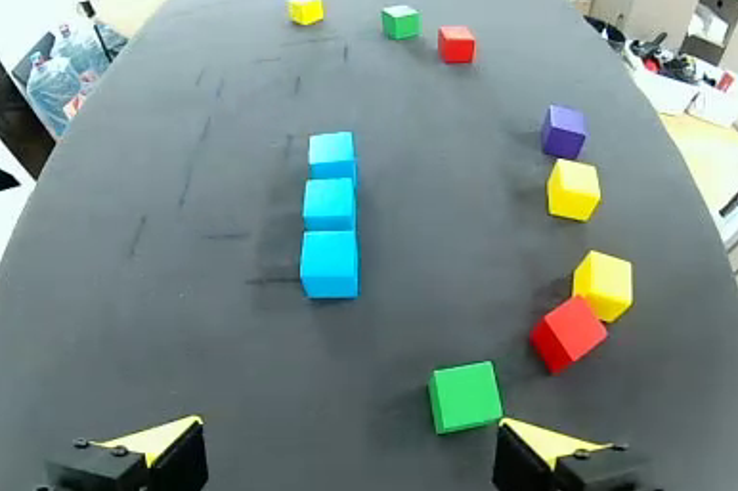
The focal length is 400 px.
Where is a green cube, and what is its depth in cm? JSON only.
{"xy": [465, 392], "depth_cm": 18.6}
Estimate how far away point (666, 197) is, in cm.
26.3
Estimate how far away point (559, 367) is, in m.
0.202
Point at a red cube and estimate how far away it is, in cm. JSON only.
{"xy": [570, 331], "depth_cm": 19.3}
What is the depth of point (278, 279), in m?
0.258
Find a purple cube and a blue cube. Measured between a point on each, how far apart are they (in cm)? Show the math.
Purple cube: at (563, 125), depth ~ 26.5 cm
Blue cube: at (327, 251), depth ~ 23.0 cm
Difference across the image ~ 20.6 cm
Depth difference = 26.5 - 23.0 = 3.5 cm
Total distance = sqrt(difference across the image**2 + depth difference**2) = sqrt(20.6**2 + 3.5**2) = 20.9 cm
